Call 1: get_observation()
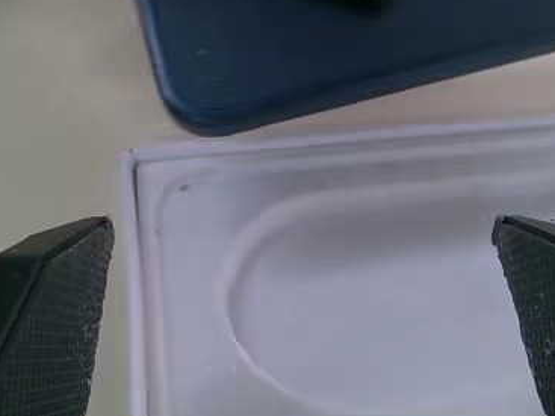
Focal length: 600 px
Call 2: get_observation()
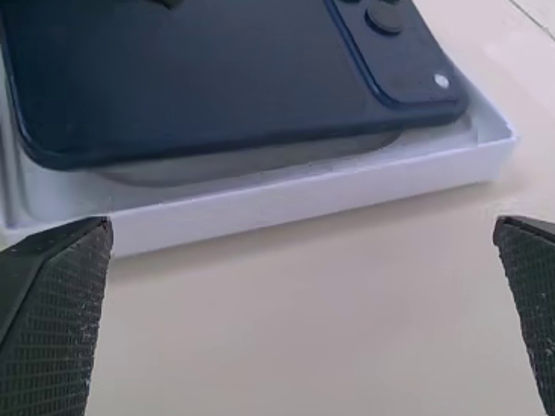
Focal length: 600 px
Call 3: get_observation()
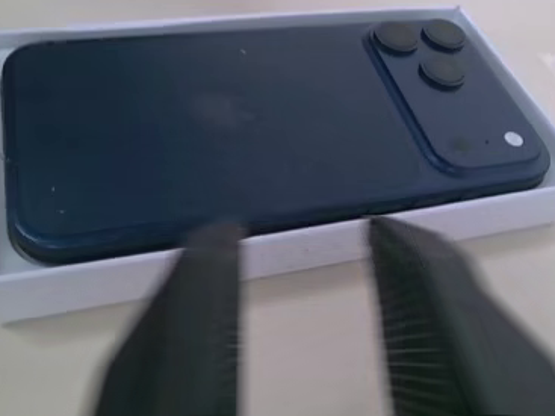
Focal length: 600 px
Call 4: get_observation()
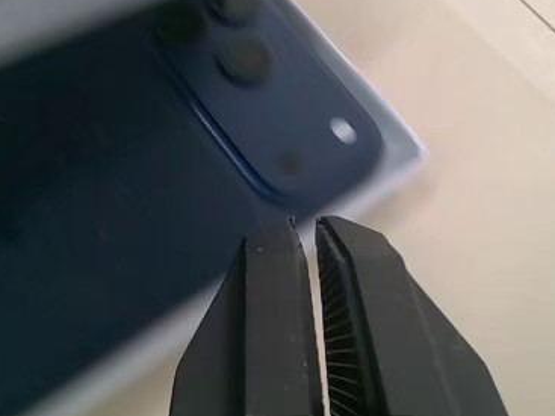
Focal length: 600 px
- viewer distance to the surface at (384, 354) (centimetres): 6.5
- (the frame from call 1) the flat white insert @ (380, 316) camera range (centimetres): 17.0
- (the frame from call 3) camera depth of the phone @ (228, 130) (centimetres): 16.7
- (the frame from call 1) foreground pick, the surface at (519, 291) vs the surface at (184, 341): surface at (519, 291)
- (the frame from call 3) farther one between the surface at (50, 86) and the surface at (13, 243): surface at (50, 86)
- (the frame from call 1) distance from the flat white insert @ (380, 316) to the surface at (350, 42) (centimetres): 8.0
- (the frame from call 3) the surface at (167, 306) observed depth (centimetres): 7.2
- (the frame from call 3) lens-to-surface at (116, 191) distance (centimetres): 14.6
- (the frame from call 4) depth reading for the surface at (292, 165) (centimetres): 16.9
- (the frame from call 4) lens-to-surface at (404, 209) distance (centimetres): 18.7
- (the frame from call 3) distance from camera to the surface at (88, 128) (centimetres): 15.5
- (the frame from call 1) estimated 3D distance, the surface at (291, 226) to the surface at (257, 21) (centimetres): 7.5
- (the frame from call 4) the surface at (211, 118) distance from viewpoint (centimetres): 16.6
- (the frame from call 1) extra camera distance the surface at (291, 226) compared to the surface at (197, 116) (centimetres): 6.6
